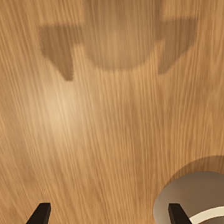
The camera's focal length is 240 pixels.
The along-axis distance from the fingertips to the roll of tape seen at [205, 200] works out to 6.5 cm.
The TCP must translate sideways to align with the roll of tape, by 8.9 cm right.
